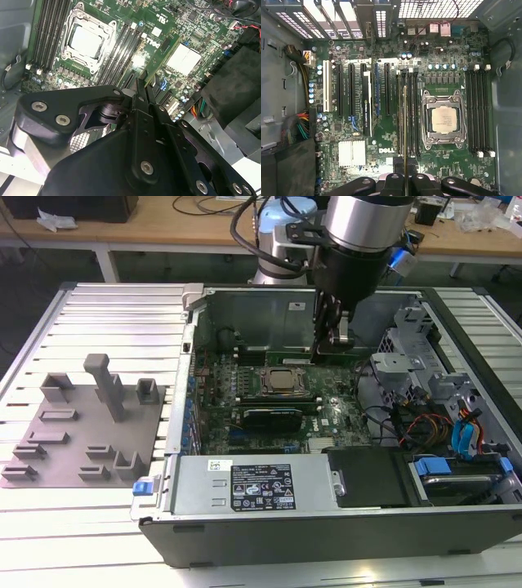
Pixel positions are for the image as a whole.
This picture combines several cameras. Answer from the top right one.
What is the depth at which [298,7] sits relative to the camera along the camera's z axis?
20.1cm

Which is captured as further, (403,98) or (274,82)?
(403,98)

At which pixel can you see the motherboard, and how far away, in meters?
(384, 141), 0.301 meters

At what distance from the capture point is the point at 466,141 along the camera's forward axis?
0.304m

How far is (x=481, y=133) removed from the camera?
0.990 feet

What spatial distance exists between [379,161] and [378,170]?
14 mm

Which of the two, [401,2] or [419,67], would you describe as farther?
[419,67]

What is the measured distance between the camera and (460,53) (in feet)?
1.018

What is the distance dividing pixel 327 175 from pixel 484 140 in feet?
0.915

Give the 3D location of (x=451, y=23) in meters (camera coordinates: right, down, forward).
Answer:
(0.100, -0.124, 0.288)

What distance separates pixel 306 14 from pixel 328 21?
2.7 centimetres

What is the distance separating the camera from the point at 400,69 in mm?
304

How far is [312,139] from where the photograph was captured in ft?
0.878

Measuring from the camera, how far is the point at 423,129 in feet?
0.988

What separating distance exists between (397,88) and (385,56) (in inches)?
2.32

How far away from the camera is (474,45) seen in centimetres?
31.2

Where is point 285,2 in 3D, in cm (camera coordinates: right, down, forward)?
(-11.9, -10.8, 19.5)

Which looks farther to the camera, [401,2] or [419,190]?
[401,2]
